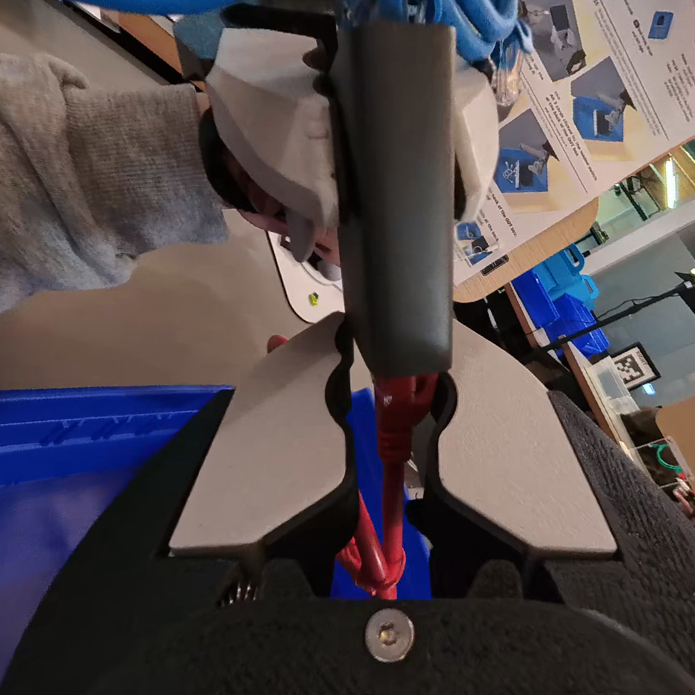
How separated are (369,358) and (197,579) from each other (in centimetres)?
4.6

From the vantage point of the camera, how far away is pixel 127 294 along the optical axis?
1.229 ft

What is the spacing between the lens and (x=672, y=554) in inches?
2.26

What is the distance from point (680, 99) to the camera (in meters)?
0.459

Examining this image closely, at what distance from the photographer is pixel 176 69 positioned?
588mm

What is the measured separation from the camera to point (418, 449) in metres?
0.587

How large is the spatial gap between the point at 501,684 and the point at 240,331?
1.428 ft

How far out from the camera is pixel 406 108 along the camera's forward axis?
67 millimetres

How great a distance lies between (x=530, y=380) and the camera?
0.093 metres

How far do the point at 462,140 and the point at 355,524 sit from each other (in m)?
0.077

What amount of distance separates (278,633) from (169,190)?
19.4cm

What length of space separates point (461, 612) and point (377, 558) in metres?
0.079

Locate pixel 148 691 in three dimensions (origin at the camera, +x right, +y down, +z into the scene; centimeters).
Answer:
(-2.1, 3.7, 4.9)

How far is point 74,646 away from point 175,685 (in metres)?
0.017

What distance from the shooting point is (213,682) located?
1.90 inches

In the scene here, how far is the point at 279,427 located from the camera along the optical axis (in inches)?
3.43

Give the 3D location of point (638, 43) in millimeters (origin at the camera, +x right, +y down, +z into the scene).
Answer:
(347, -362, 458)

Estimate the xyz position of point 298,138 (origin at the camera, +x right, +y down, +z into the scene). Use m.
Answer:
(-0.009, -0.040, 0.081)
